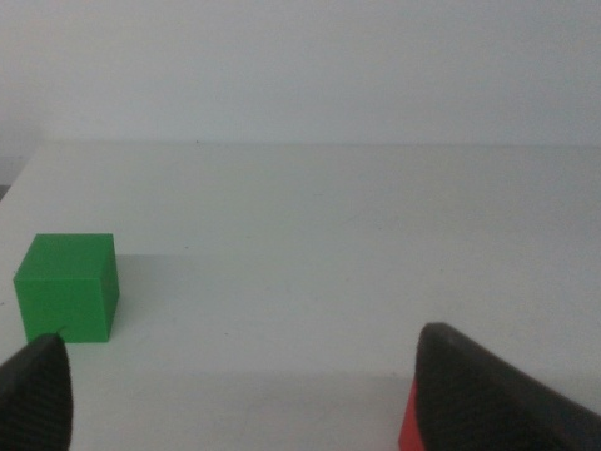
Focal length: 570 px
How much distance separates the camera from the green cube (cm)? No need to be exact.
approximately 34 centimetres
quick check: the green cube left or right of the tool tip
left
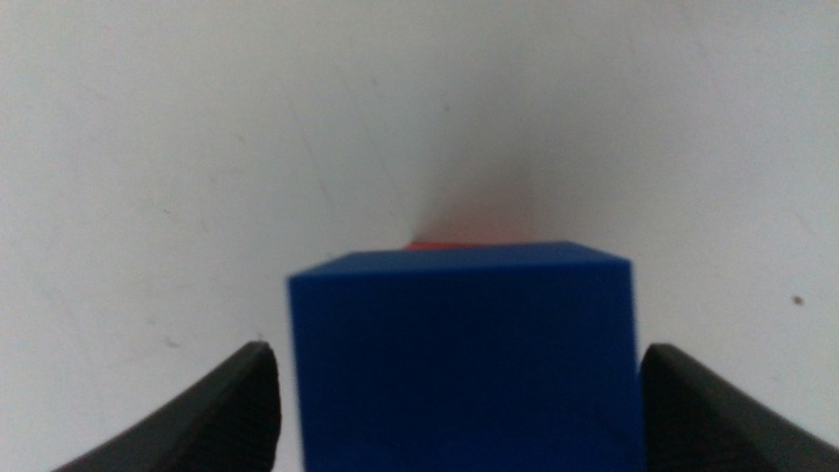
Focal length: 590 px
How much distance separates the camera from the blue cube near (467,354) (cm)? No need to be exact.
approximately 12 centimetres
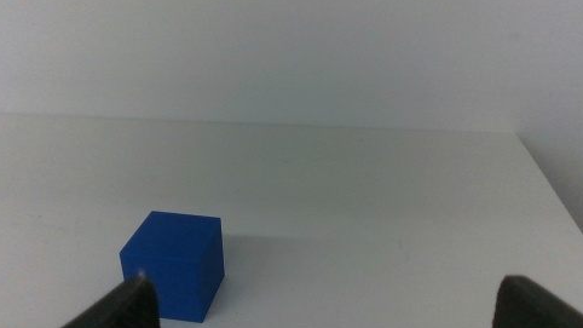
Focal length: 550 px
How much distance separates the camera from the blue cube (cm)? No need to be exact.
approximately 34 centimetres
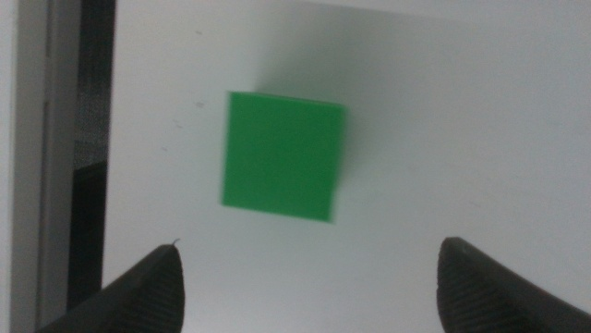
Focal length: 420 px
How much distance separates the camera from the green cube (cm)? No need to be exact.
approximately 18 centimetres
